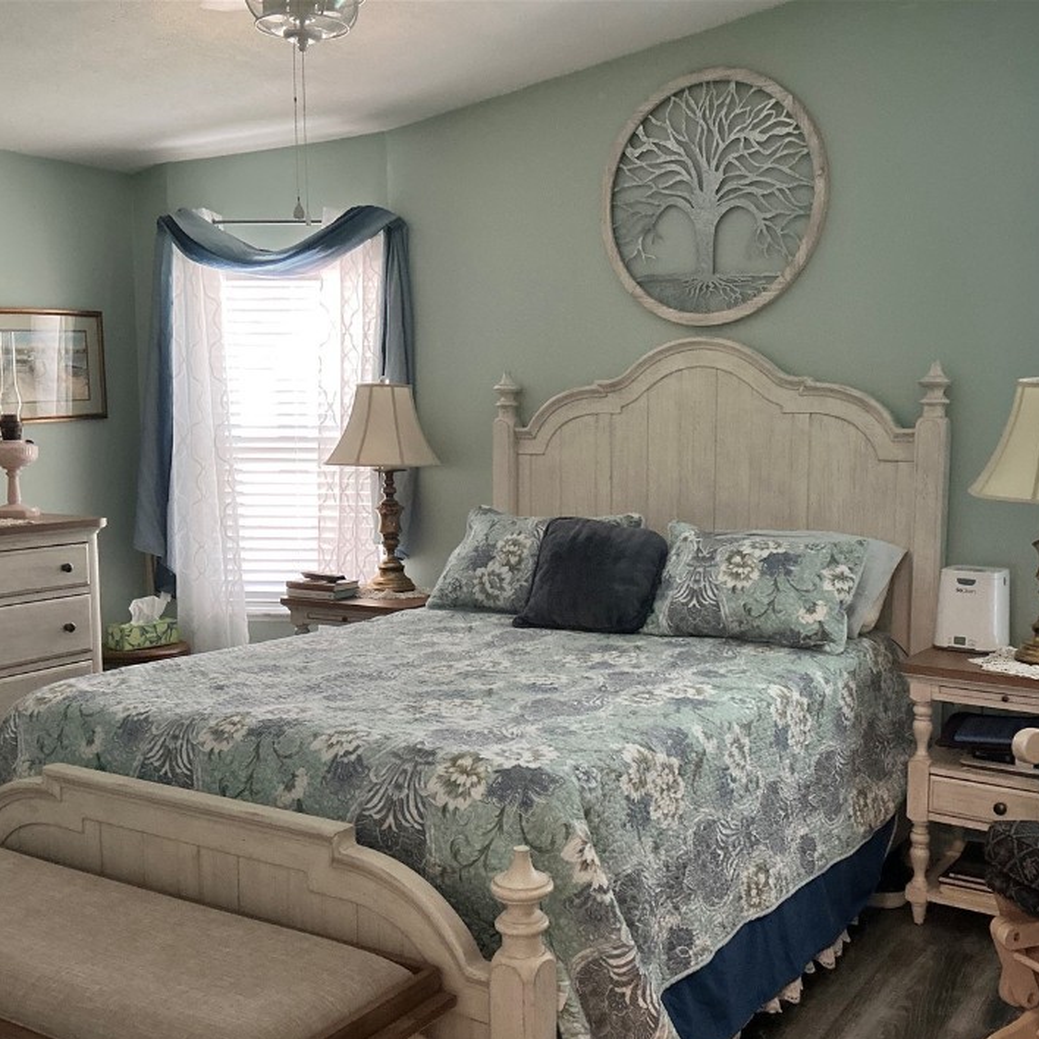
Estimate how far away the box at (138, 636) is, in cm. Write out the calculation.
Endpoints: (105, 639), (179, 630)
Real size ≈ 29.9 cm
Size in pixels = √((179 − 105)² + (639 − 630)²) = 75 px
Focal length ≈ 1220 px
Distance from the camera = focal length × real size / size in pixels = 1220 × 29.9 / 75 = 486.4 cm
